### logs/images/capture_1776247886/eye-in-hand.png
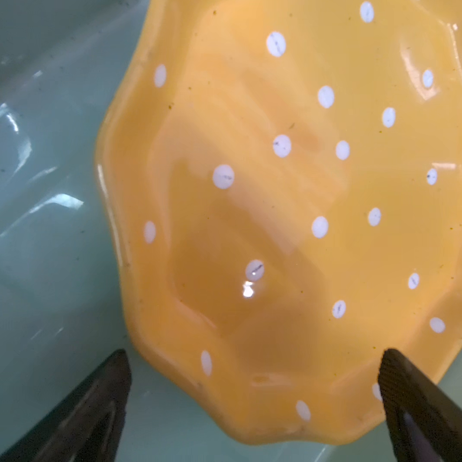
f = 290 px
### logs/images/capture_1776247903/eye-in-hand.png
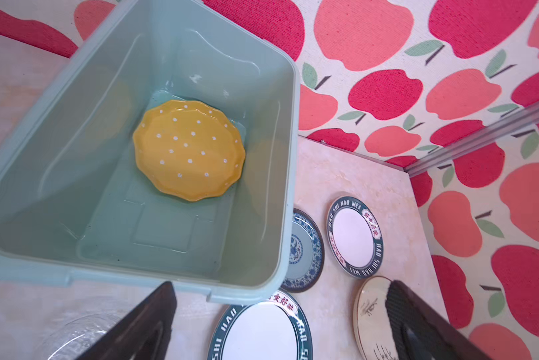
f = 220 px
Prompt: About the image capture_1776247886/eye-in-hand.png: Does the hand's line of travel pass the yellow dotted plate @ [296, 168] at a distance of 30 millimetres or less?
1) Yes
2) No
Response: 2

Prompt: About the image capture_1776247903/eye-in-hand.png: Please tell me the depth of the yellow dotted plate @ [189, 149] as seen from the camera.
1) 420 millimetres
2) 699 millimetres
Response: 1

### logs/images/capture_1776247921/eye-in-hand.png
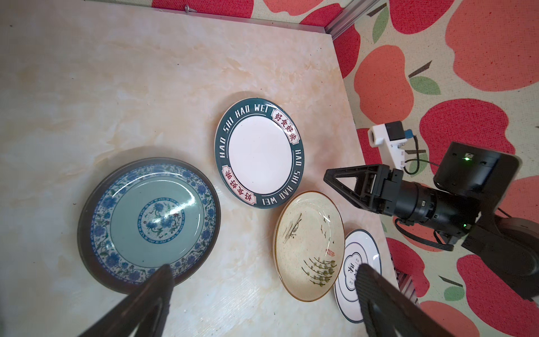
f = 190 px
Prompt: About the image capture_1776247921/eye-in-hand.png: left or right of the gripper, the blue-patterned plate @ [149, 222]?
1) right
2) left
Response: 2

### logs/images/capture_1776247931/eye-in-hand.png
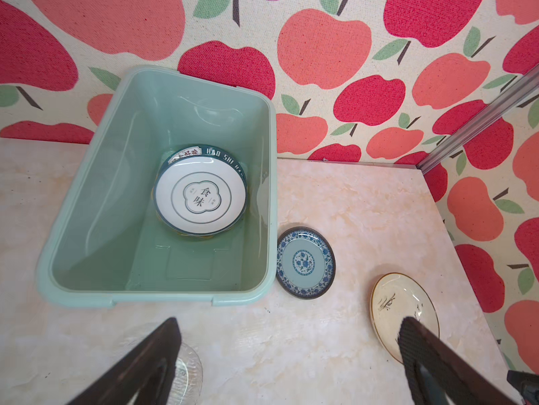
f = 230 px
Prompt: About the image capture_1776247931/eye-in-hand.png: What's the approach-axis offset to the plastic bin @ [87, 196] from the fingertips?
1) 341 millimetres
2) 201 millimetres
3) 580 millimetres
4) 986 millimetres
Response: 2

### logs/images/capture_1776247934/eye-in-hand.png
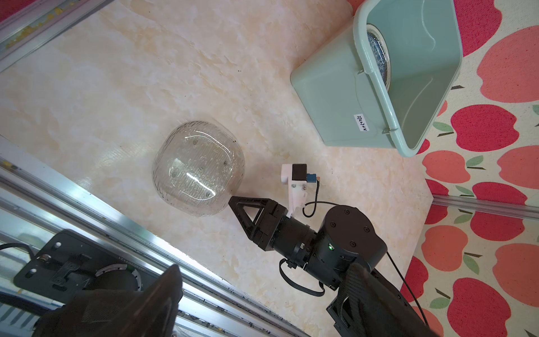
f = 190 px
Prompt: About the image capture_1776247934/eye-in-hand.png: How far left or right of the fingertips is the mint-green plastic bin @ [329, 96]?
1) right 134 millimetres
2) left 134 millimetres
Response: 1

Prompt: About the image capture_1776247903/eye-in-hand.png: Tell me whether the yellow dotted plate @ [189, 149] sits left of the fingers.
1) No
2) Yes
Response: 2

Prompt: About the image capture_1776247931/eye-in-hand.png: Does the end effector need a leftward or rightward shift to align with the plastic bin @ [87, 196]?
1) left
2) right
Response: 1

